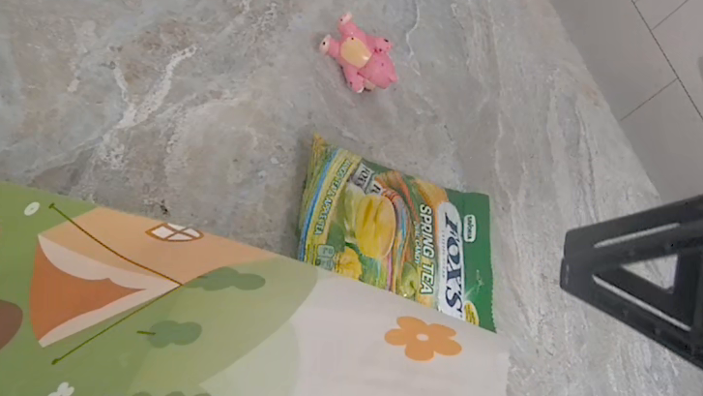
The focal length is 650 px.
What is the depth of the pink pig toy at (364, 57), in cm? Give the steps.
Real span ≈ 6.4 cm
Edge pixels: (338, 28), (389, 85)
Span in the image = √((389 − 338)² + (85 − 28)²) = 76 px
Depth = focal length × real span ÷ span in the image = 650 × 6.4 ÷ 76 = 54.7 cm
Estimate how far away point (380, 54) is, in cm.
54.7
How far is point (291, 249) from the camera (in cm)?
45.7
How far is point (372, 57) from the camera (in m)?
0.543
